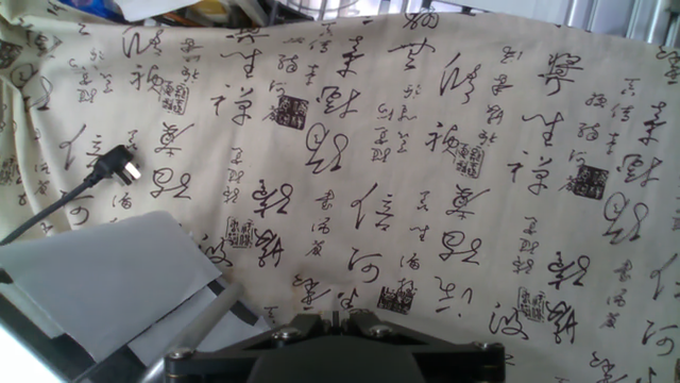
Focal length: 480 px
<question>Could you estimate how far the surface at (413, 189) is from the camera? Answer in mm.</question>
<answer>488 mm.</answer>
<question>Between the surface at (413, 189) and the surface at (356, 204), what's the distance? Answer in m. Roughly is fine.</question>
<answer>The distance is about 0.06 m.</answer>
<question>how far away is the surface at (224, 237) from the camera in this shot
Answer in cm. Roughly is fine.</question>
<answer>Close to 49 cm.</answer>
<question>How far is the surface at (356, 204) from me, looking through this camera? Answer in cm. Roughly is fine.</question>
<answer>49 cm or so.</answer>
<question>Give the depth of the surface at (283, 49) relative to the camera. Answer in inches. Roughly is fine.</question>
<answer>That's 19 in.</answer>
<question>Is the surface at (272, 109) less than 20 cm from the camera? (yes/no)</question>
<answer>no</answer>
